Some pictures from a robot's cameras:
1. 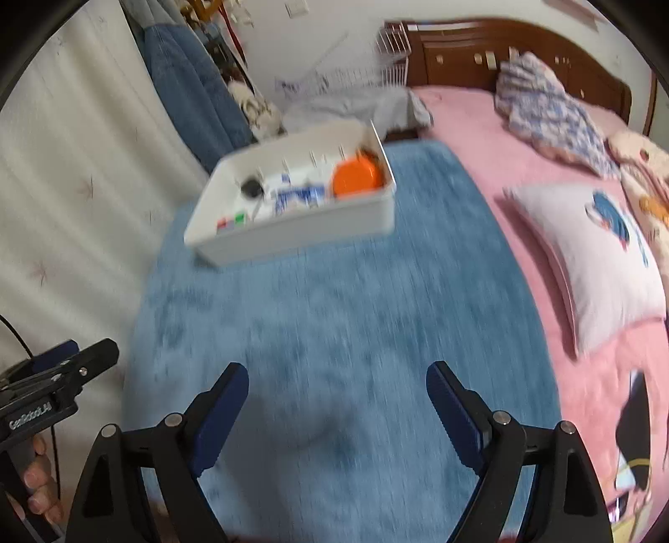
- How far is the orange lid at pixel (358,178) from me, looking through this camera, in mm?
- 338 millimeters, roughly.
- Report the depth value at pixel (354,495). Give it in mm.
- The camera is 199 millimeters from pixel (354,495).
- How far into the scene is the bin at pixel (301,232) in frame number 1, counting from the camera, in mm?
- 322 millimeters or so.
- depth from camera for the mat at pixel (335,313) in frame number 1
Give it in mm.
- The depth is 303 millimeters.
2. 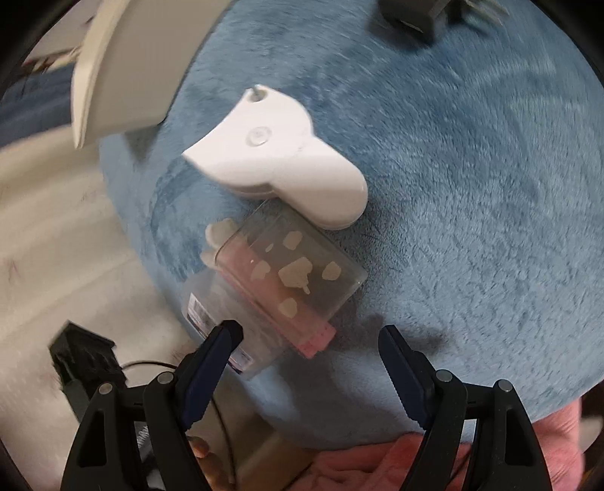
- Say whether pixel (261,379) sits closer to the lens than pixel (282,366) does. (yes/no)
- no
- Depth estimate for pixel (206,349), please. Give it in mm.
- Around 87 millimeters.
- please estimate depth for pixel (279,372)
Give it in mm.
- Roughly 180 millimeters from the viewpoint.
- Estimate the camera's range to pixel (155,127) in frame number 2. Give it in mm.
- Close to 140 millimeters.
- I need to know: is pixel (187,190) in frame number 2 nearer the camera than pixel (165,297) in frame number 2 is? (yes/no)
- yes
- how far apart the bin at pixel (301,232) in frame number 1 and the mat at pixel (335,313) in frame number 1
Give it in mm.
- That's roughly 113 millimeters.
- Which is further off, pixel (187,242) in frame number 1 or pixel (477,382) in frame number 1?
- Pixel (187,242) in frame number 1 is more distant.
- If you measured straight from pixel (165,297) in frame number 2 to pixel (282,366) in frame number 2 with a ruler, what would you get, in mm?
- 171 millimeters
